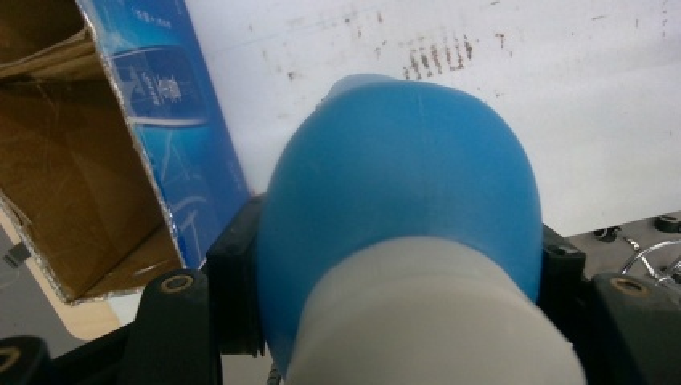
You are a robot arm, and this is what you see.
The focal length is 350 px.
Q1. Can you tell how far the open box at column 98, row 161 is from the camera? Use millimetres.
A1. Roughly 301 millimetres.

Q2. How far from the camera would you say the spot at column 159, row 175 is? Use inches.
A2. Roughly 9 inches.

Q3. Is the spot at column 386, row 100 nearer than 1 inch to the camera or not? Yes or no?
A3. No.

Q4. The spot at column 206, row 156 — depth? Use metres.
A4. Roughly 0.29 metres.

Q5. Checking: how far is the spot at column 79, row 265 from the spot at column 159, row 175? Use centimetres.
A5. Roughly 11 centimetres.

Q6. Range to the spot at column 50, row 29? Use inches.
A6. Roughly 11 inches.

